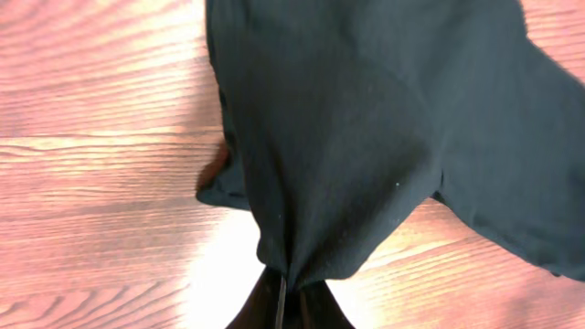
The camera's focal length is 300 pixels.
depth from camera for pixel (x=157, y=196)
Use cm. 30.2cm.
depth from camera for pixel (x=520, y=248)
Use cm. 40.2cm.
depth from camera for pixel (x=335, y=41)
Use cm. 29.7cm.
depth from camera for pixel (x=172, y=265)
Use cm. 31.8cm.
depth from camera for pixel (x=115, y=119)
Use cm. 28.1cm.
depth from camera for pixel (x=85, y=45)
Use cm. 26.5cm.
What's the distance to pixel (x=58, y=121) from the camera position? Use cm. 27.1cm.
